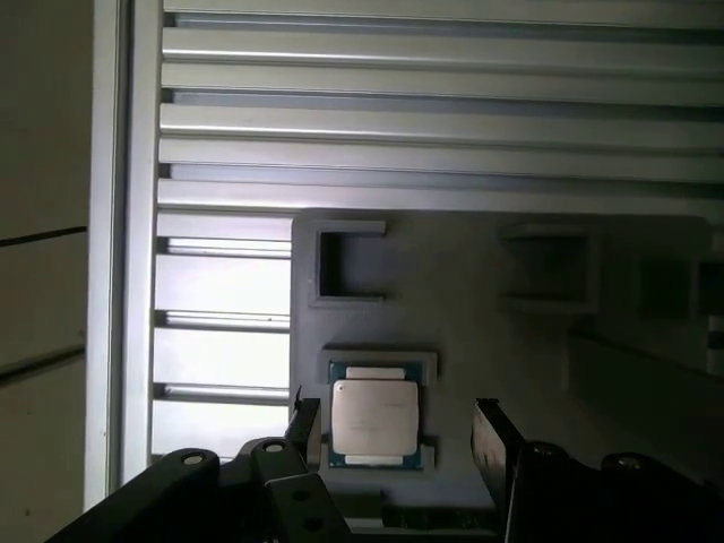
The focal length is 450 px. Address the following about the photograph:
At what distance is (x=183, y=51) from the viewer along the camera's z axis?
23.5 centimetres

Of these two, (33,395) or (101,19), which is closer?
(101,19)

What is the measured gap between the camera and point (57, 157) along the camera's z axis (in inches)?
42.01

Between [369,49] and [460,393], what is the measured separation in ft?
0.611

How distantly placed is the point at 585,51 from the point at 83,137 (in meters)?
1.169

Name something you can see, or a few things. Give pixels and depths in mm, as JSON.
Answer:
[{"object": "cpu", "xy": [373, 417], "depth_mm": 218}]

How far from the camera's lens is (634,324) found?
9.04 inches

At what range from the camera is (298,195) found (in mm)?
236

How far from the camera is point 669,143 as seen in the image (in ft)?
0.763

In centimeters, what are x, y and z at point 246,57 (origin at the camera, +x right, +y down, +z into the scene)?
(-6.2, -11.6, 23.5)

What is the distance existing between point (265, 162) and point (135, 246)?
83 mm

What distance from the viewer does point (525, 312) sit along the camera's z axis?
23.1 centimetres

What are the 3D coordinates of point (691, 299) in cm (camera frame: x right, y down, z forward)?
(14.1, 1.0, 19.0)

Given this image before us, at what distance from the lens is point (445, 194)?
0.234 meters

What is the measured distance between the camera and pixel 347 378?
0.219 meters

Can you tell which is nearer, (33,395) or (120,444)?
(120,444)
